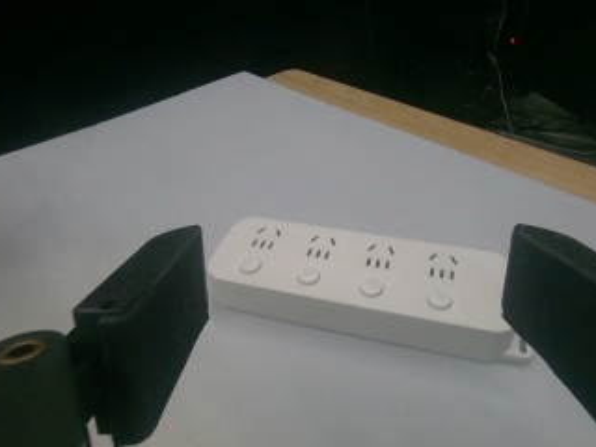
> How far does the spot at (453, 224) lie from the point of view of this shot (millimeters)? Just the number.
343
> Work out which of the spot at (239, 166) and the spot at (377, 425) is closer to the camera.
spot at (377, 425)
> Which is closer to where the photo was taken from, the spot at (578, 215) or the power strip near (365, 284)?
power strip near (365, 284)
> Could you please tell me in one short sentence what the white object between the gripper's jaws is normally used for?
It is normally used to supply electricity to several plugged-in devices.
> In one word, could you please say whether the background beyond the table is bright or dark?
Dark
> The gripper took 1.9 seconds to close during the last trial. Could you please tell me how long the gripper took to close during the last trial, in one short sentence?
The gripper took 1.9 seconds to close.
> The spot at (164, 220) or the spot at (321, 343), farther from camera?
spot at (164, 220)
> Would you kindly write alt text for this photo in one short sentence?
A white power strip lies on a pale tabletop between two dark gripper jaws.
